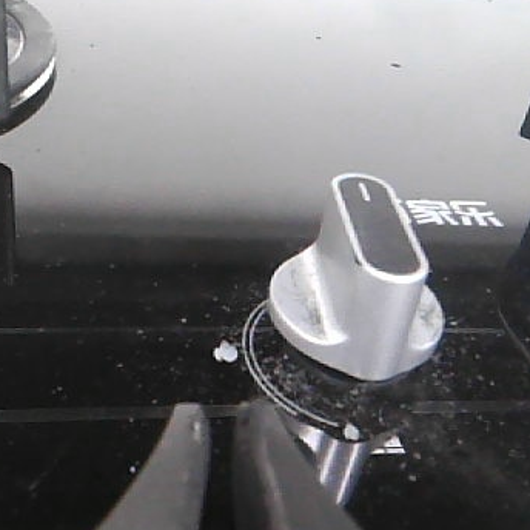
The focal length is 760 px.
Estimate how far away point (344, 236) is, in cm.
16.8
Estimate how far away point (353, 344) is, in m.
0.165
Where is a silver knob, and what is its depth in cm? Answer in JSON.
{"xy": [353, 304], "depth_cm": 16.2}
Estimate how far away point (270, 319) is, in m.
0.201
